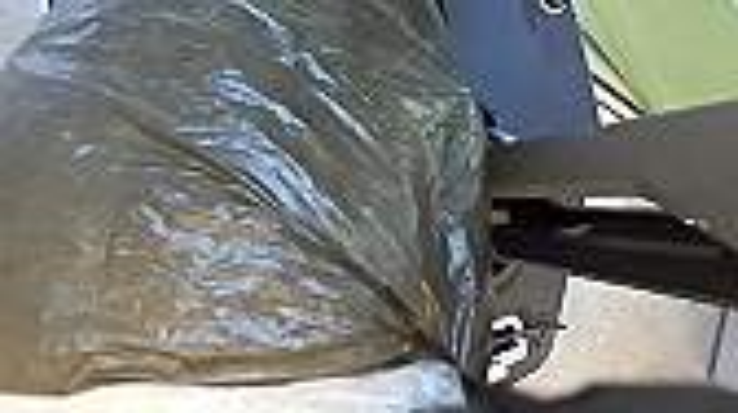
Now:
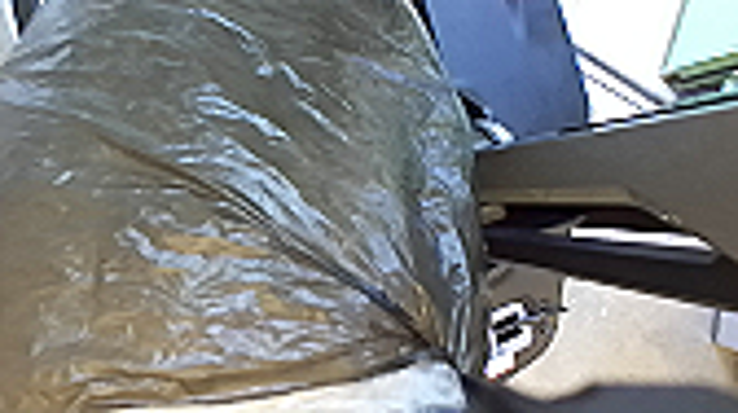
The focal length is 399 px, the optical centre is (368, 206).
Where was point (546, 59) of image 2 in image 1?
[561, 78]
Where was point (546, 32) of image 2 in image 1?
[563, 53]
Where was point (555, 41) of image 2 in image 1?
[571, 63]
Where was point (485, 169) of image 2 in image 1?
[495, 167]
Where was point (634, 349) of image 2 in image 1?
[629, 379]
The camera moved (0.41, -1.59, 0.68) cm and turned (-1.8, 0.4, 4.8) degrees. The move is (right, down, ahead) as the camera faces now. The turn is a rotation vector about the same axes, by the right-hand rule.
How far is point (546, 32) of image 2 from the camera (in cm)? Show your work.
In image 1: (563, 53)
Lens distortion: small
Without the rotation = (563, 53) rotated by (1.8, -0.4, -4.8) degrees = (548, 23)
Shift in y = 23 - 32 = -9 px, too small to triangulate
Depth ~ 57.0 cm
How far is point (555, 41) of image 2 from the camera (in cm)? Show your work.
In image 1: (571, 63)
Lens distortion: small
Without the rotation = (571, 63) rotated by (1.8, -0.4, -4.8) degrees = (557, 33)
Shift in y = 33 - 41 = -8 px, too small to triangulate
Depth ~ 57.6 cm
